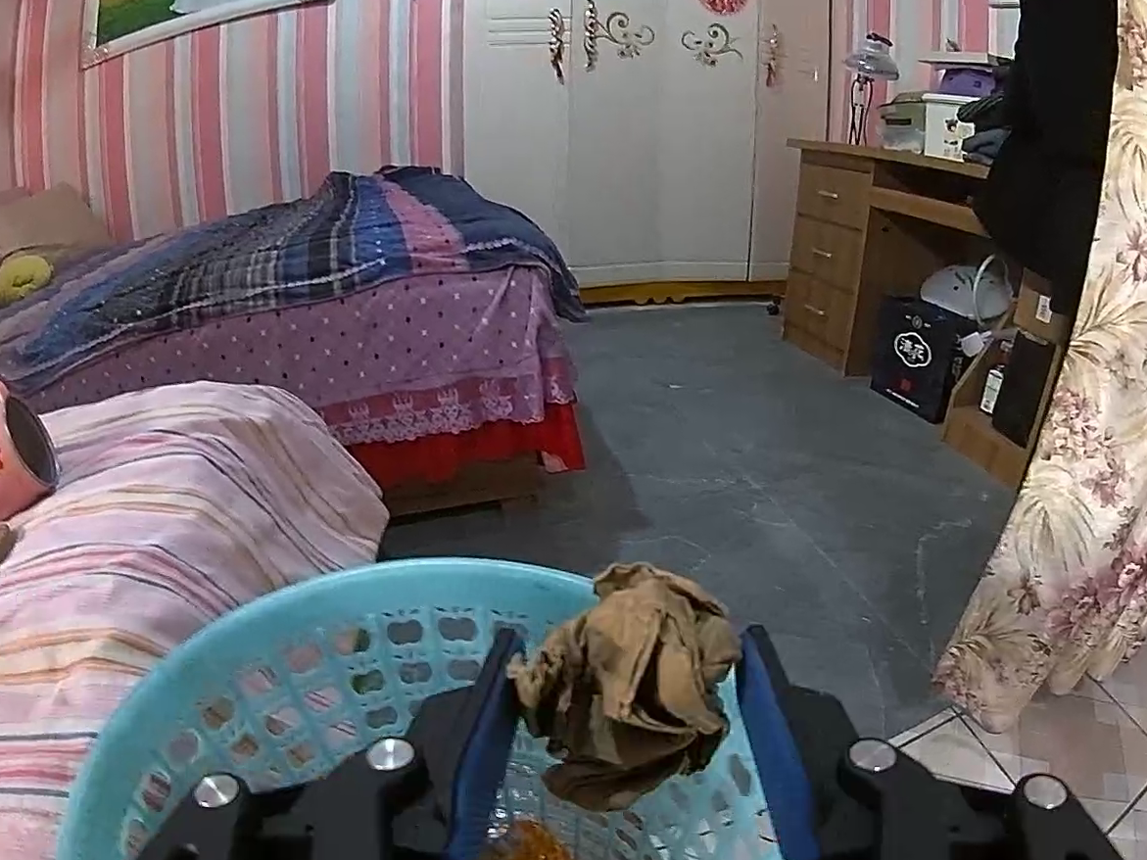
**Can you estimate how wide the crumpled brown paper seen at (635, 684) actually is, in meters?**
0.046m

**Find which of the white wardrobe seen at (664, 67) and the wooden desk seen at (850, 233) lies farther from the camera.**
the white wardrobe

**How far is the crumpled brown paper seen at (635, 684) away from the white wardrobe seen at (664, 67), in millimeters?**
2500mm

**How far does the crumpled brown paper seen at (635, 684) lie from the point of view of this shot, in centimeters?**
10.7cm

